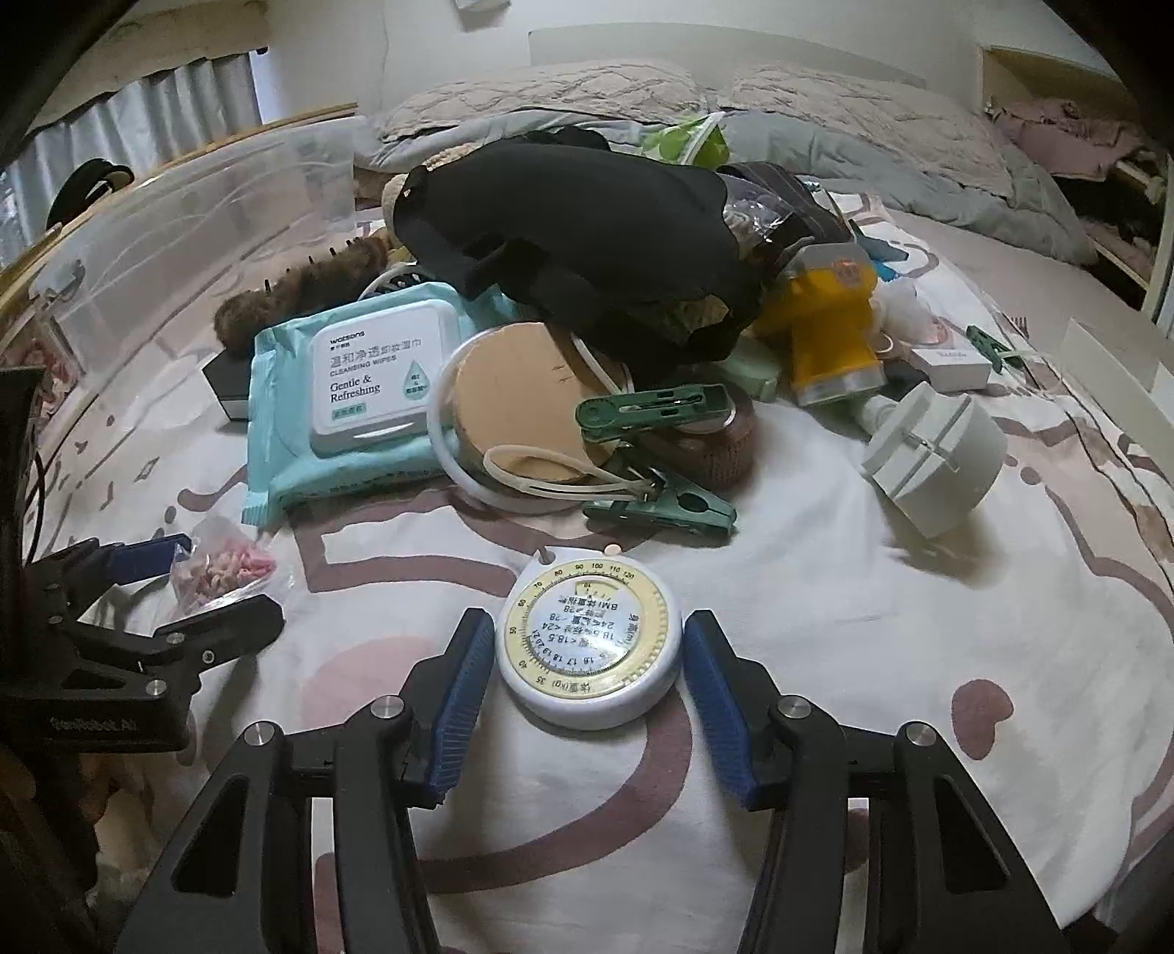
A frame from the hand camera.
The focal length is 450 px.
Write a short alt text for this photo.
Gripper jaws on either side of a round white and yellow dial on a patterned bedsheet, in front of a cluttered pile.
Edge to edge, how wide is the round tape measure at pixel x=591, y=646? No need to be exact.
5 cm
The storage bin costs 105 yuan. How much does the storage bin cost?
105 yuan
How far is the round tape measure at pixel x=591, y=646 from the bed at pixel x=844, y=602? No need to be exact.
8 cm
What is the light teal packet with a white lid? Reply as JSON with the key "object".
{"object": "pack of cleansing wipes"}
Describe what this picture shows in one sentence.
A robotic gripper with blue-padded jaws is positioned around a small round object on a bed, with a pile of assorted household items behind it.
